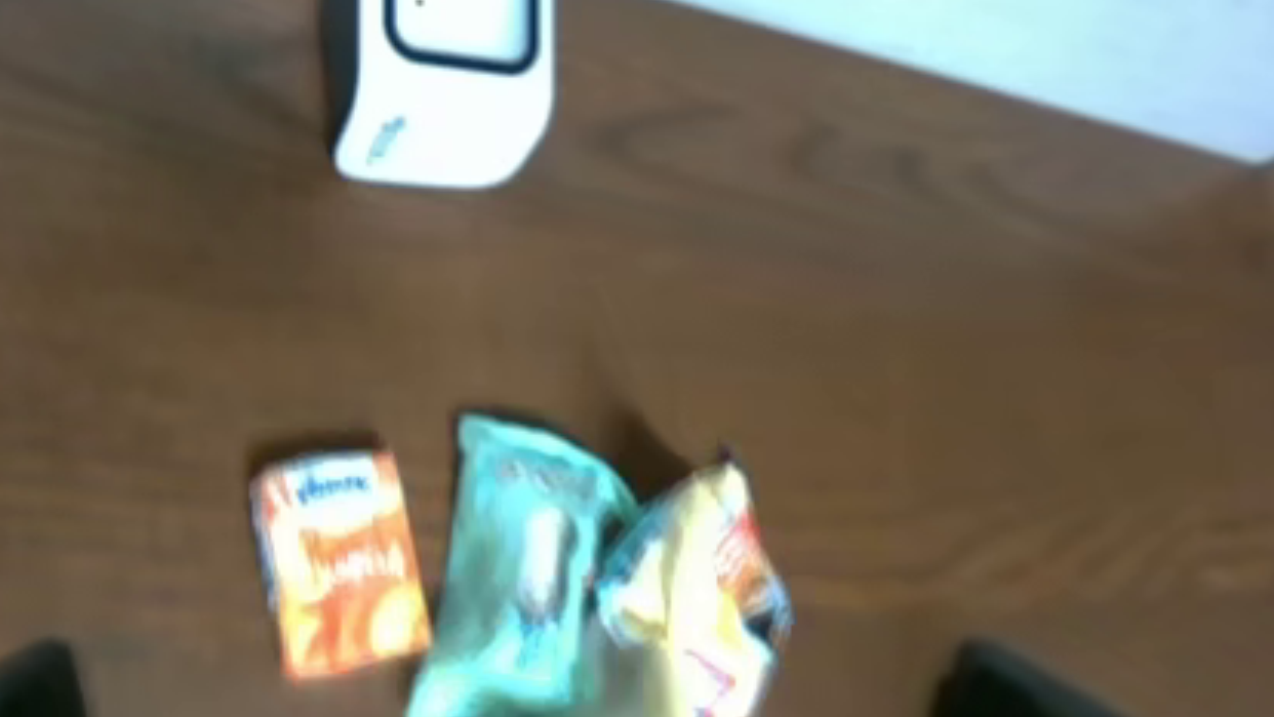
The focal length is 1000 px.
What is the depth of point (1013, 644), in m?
0.53
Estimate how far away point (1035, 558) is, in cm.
56.0
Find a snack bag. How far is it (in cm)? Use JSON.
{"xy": [540, 496], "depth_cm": 39.2}
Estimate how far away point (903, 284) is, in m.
0.58
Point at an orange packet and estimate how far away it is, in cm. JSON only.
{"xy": [327, 506], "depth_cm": 36.0}
